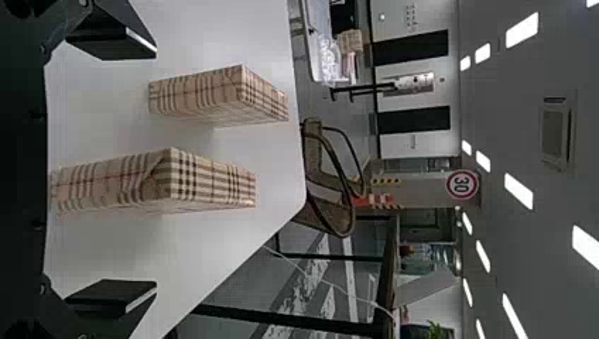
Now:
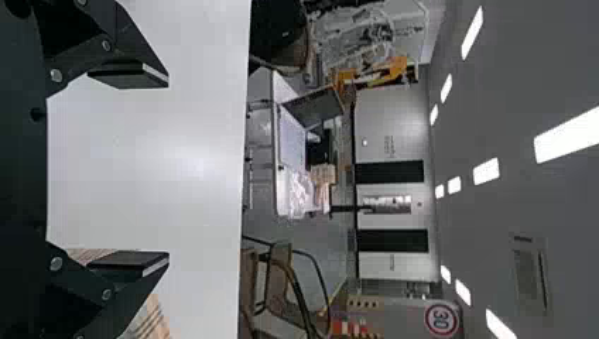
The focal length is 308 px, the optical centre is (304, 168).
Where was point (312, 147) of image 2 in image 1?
[336, 14]
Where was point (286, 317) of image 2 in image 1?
[323, 183]
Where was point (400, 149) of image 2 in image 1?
[422, 19]
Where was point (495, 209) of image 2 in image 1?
[526, 73]
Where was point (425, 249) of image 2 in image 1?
[447, 125]
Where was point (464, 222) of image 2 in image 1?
[490, 92]
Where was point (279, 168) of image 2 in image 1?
[309, 32]
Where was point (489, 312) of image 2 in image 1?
[507, 175]
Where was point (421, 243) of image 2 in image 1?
[443, 120]
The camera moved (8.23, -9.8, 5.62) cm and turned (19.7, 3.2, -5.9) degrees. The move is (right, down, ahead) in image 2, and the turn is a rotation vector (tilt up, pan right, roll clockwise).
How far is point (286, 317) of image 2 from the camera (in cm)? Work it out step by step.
In image 1: (323, 183)
Lens distortion: small
Without the rotation = (323, 183) rotated by (-19.7, -3.2, 5.9) degrees = (299, 296)
Parallax in y = 296 − 317 = -21 px
Pixels from centre = 296 − 168 = 128 px
Depth = (focal length × move down − pixels from centre × move ahead) / parallax = (308 × (-9.8) − 128 × 5.62) / (-21) = (-3018.4 − 719.36) / (-21) = -3737.76 / (-21) = 178.0 cm
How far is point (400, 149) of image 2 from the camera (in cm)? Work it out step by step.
In image 1: (422, 19)
Lens distortion: small
Without the rotation = (422, 19) rotated by (-19.7, -3.2, 5.9) degrees = (401, 147)
Parallax in y = 147 − 149 = -2 px, too small to triangulate
Depth by eye ≈ 978.8 cm
